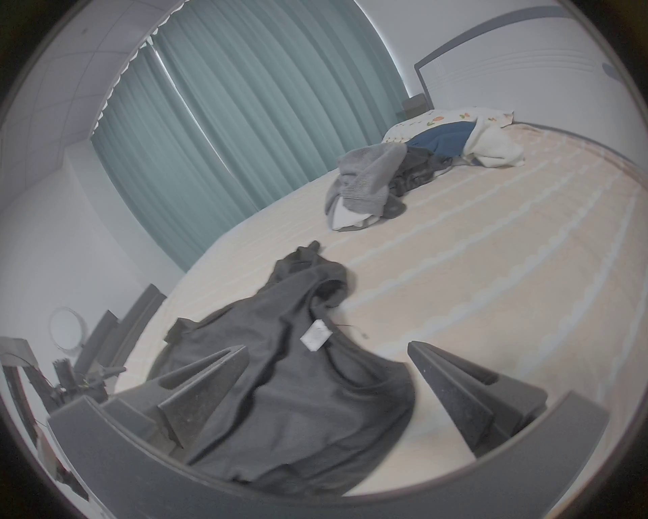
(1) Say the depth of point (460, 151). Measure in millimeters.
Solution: approximately 309 mm
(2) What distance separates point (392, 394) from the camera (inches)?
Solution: approximately 4.7 in
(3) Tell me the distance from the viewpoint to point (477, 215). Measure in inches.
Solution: approximately 8.3 in
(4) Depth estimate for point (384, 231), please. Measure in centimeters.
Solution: approximately 30.2 cm
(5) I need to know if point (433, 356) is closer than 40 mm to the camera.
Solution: no
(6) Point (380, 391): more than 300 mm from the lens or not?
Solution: no
